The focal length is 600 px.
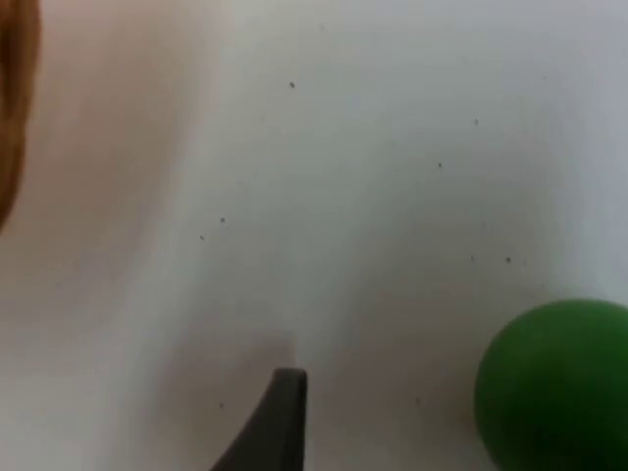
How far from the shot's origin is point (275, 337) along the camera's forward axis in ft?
0.487

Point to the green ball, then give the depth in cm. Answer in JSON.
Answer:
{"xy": [554, 388], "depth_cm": 10.9}

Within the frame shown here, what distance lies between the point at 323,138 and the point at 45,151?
75 millimetres

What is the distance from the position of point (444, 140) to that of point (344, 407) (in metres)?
0.072

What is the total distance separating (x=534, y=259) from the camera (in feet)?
0.482

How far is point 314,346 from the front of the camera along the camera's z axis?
0.483 feet

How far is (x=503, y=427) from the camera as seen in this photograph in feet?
0.382

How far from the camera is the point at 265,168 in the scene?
0.516ft

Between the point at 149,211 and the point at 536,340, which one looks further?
the point at 149,211

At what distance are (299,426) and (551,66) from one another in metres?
0.117

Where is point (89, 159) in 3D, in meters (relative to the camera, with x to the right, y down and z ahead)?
(-0.060, -0.025, 0.162)

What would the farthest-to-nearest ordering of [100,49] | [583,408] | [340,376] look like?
[100,49]
[340,376]
[583,408]

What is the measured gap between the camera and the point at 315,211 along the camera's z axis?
6.06 inches

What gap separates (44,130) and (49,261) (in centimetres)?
3.6

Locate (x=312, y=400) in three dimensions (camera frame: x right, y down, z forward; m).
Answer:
(0.000, 0.036, 0.145)

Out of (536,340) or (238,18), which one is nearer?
(536,340)

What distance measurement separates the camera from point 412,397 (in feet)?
0.469

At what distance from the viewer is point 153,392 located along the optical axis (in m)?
0.149
